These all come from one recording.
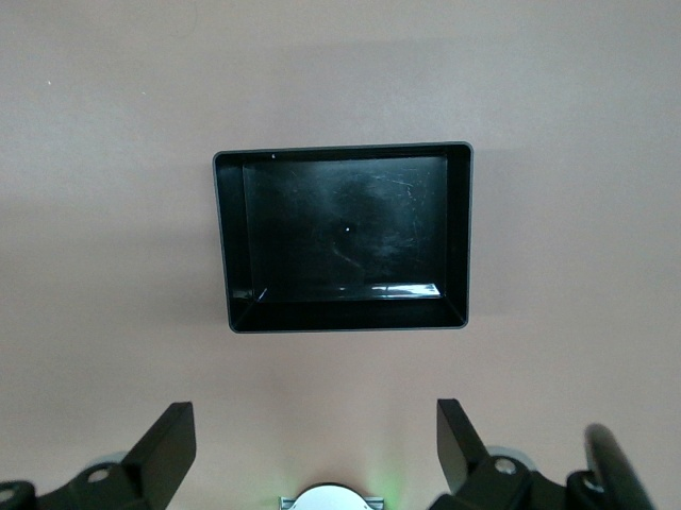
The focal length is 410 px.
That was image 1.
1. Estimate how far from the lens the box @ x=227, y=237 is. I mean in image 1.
about 54.4 cm
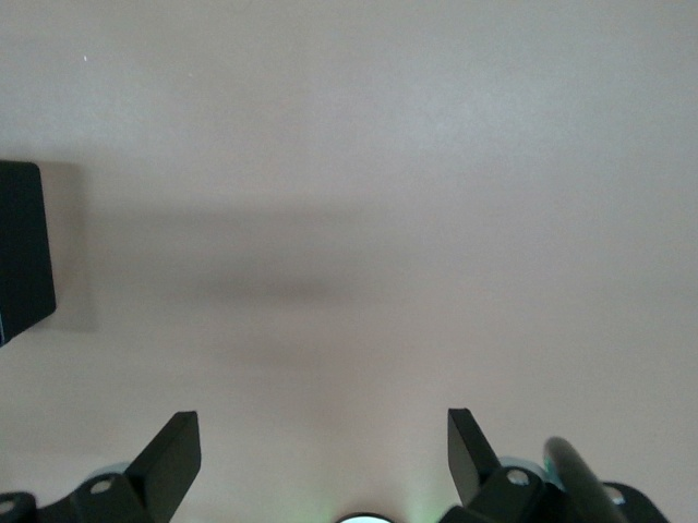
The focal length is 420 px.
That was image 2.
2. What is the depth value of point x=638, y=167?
about 51.5 cm
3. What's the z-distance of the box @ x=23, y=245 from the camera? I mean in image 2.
about 54.5 cm
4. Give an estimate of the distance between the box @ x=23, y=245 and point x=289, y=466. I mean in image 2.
about 49.4 cm
